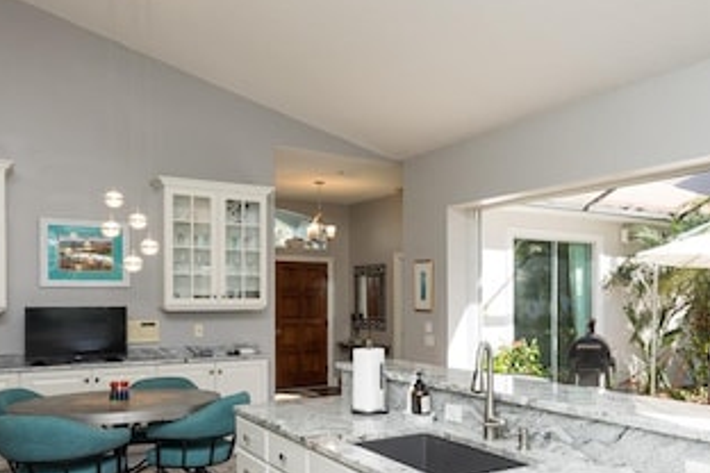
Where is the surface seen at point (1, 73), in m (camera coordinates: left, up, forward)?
(2.79, 1.27, 6.16)

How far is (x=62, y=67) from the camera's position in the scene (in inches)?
251

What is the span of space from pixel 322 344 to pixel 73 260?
4616 mm

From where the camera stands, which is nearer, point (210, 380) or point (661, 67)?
point (661, 67)

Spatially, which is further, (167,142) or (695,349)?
(695,349)

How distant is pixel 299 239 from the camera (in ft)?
32.4

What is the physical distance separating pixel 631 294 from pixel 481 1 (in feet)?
17.3

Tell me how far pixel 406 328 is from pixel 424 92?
8.44 feet

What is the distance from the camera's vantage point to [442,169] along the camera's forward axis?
6.64 m

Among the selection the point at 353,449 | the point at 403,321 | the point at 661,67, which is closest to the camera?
the point at 353,449

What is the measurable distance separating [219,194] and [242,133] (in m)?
0.74

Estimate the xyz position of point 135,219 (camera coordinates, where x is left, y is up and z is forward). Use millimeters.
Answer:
(1466, 91, 5003)

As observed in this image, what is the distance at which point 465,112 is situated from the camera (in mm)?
5690

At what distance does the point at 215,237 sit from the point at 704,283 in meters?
5.57

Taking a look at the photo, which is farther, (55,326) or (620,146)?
(55,326)

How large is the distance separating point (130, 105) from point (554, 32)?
3926mm

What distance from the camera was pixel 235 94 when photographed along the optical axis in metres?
6.88

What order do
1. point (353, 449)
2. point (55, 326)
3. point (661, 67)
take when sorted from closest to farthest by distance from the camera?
1. point (353, 449)
2. point (661, 67)
3. point (55, 326)

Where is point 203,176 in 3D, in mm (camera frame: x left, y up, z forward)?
(1353, 526, 6716)

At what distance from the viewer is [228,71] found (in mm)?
6433

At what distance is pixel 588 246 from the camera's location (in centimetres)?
806

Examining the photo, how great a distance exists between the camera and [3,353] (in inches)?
232

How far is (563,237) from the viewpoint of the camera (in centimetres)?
786
